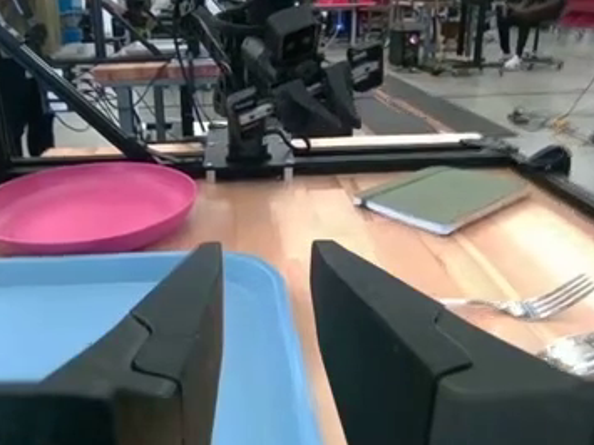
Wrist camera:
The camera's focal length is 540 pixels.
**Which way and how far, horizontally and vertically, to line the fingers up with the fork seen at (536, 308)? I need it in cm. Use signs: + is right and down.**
23, 18

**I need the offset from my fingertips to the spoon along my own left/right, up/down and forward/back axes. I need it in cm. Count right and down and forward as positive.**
23, 18, 20

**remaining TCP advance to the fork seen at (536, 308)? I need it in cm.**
26

